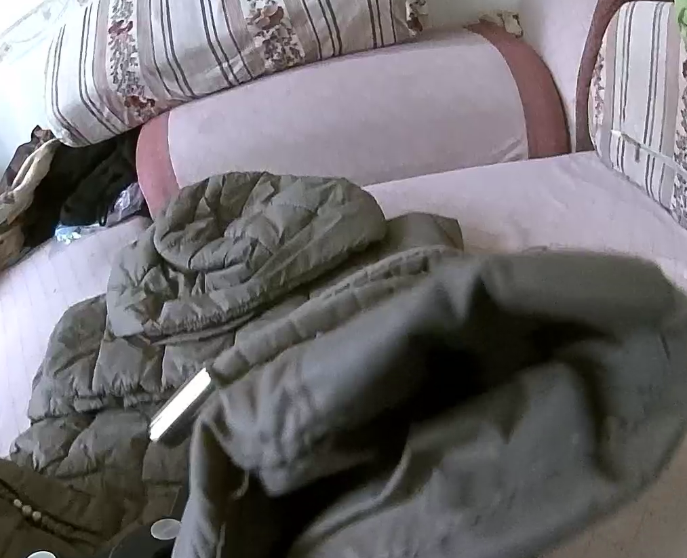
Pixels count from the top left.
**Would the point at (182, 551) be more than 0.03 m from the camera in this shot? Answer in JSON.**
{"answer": true}

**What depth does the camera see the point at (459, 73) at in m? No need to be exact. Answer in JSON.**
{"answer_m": 0.63}

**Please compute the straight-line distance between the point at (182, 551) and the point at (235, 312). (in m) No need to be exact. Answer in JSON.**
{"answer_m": 0.31}

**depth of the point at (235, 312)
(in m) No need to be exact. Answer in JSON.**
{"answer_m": 0.35}

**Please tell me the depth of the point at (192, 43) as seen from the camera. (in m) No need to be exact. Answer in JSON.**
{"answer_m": 0.61}

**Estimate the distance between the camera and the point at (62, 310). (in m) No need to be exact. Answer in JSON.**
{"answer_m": 0.56}

